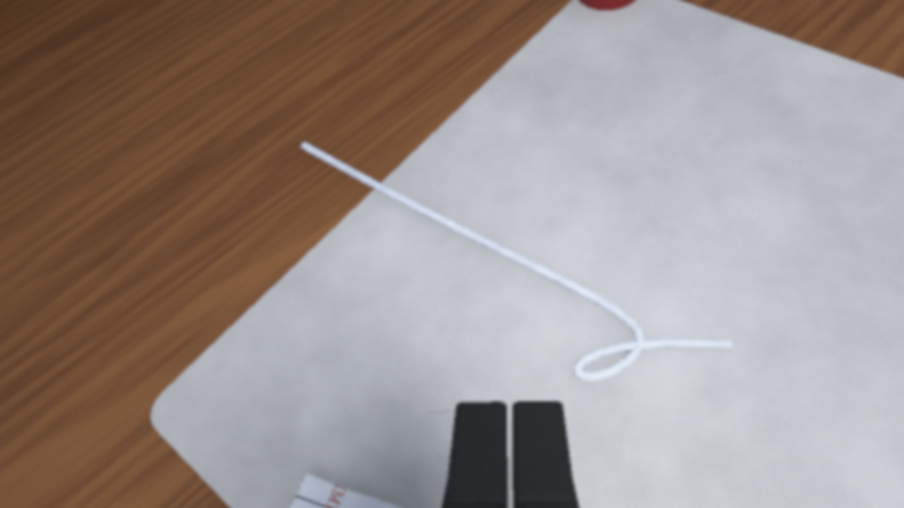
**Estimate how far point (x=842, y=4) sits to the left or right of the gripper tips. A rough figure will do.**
0.21 m right

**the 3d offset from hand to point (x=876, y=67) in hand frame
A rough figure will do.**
0.21 m right, 0.03 m up, 0.29 m forward

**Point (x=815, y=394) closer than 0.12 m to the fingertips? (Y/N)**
N

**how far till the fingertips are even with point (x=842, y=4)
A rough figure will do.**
roughly 0.34 m

